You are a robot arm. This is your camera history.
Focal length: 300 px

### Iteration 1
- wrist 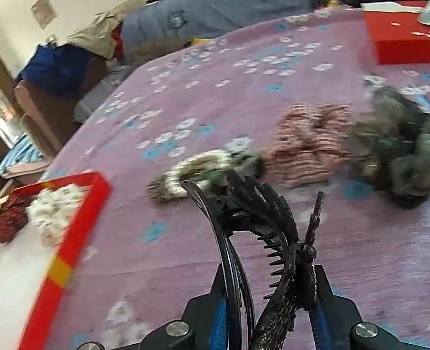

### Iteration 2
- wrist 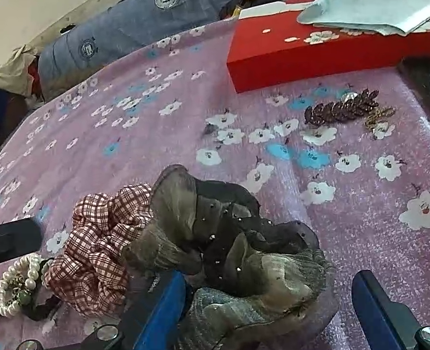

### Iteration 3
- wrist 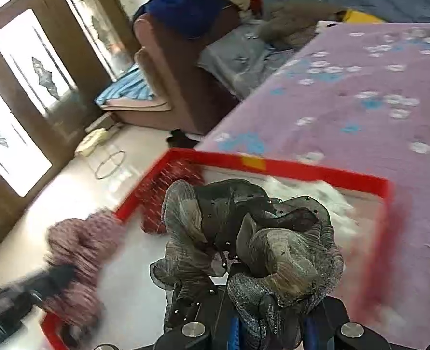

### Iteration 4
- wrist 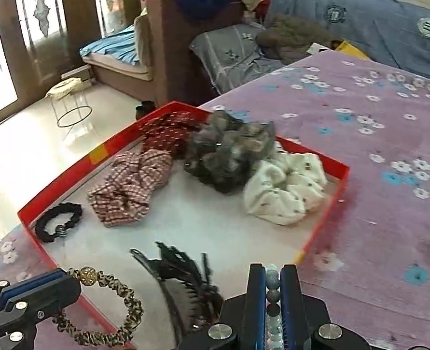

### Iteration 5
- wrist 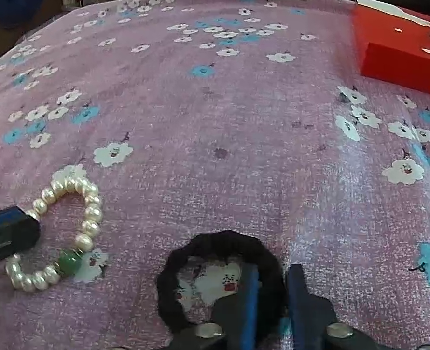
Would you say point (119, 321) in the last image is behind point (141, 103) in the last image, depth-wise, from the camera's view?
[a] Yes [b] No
b
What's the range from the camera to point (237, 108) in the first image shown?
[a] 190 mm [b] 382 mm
b
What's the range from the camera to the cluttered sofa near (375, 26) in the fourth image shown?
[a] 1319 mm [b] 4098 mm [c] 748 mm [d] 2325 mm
a
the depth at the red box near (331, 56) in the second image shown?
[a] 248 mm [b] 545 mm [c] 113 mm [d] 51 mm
a
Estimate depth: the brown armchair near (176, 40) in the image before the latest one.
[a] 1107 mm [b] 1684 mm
b
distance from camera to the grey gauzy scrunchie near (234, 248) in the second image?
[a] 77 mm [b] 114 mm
b
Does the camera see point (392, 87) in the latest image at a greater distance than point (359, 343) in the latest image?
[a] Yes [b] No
a
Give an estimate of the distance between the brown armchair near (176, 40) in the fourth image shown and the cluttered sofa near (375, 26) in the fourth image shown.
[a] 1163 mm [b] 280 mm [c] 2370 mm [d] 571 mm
a
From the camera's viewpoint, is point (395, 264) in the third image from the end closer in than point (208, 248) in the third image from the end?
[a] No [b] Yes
a
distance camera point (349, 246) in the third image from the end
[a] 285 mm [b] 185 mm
b
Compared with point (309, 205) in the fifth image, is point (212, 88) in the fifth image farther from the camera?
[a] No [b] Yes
b
